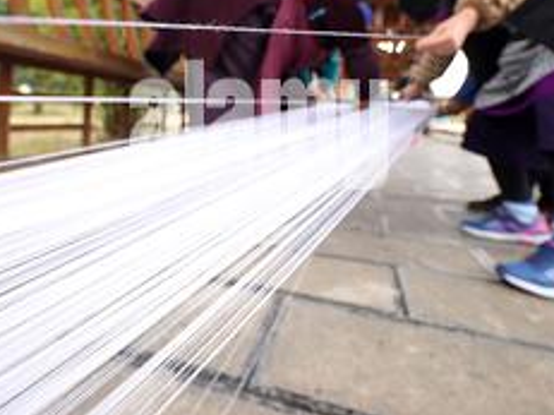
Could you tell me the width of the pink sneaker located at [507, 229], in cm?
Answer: It measures about 7.3 centimeters.
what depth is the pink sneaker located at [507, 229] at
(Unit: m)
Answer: Its depth is about 1.270 meters.
